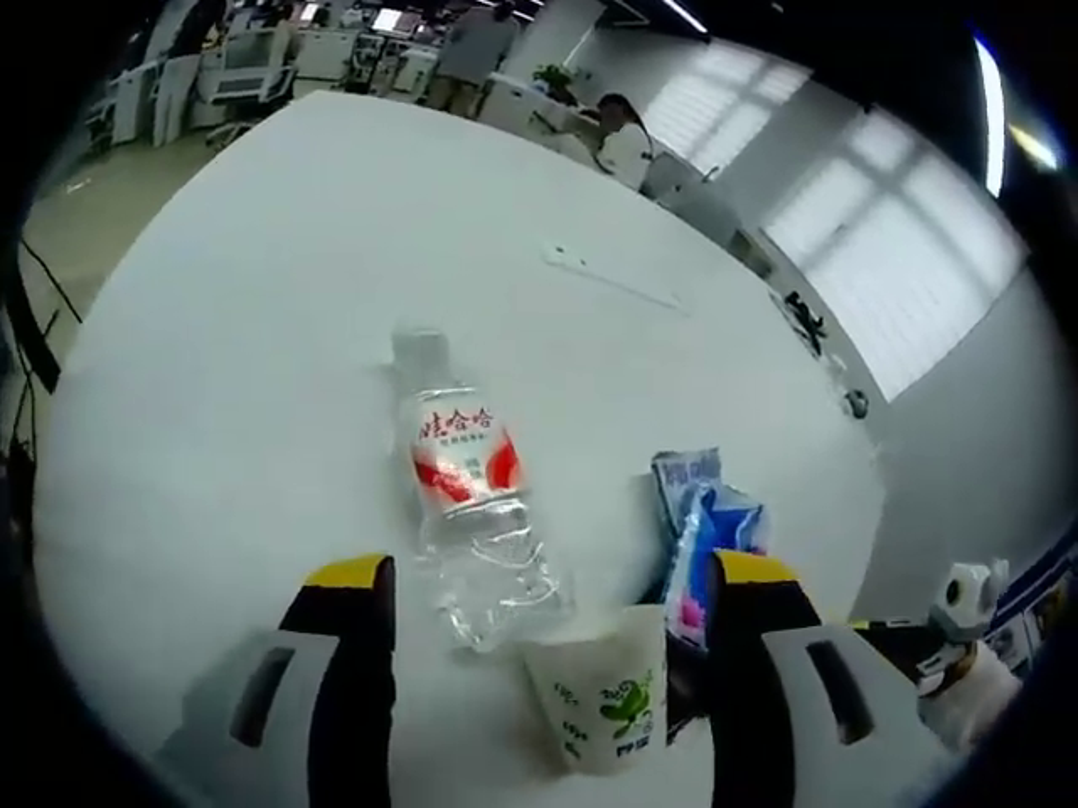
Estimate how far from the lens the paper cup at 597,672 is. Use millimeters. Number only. 114
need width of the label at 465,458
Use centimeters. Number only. 4.4
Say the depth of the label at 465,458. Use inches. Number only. 5.6
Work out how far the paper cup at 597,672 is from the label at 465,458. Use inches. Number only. 4.2
